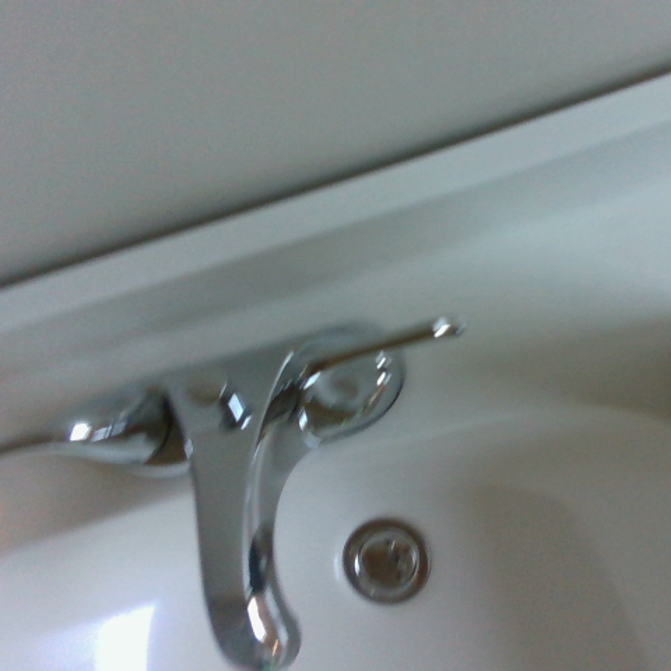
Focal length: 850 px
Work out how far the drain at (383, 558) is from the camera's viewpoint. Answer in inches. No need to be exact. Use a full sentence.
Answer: The drain at (383, 558) has a depth from the camera of 16 inches.
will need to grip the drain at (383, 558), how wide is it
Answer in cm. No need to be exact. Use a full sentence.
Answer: A gripper closing on the drain at (383, 558) needs an opening of about 4 centimetres.
